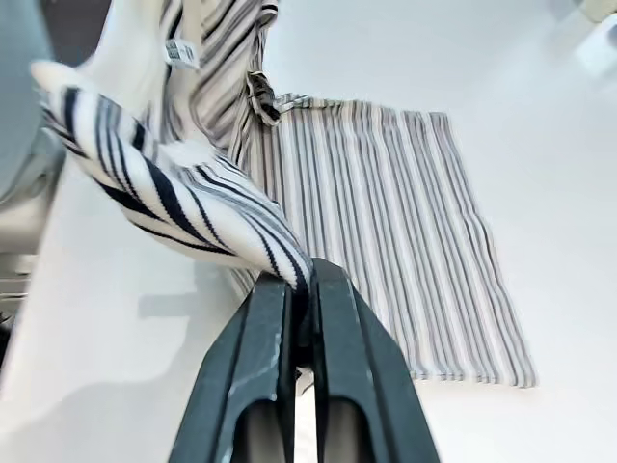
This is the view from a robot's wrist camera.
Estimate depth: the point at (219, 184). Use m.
0.11 m

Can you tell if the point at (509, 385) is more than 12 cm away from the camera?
yes

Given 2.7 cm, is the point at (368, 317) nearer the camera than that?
no

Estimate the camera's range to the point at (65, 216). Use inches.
9 in

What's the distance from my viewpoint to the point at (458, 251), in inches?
11 in

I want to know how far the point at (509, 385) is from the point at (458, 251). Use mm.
122 mm

